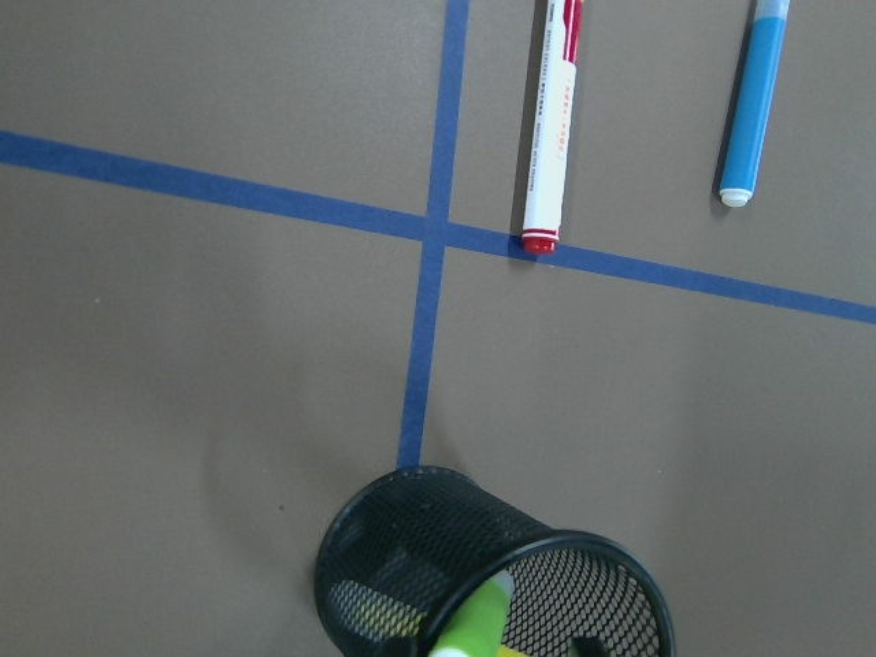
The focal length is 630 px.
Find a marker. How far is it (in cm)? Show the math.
Pixel: (552, 130)
Edge pixels: (534, 124), (569, 128)
Size in pixels = √((569 − 534)² + (128 − 124)²) = 35 px
True size ≈ 1.5 cm
Depth = focal length × true size ÷ size in pixels = 630 × 1.5 ÷ 35 = 27.0 cm
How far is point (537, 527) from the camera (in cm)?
19.5
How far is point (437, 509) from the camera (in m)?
0.213
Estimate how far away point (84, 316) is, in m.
0.207
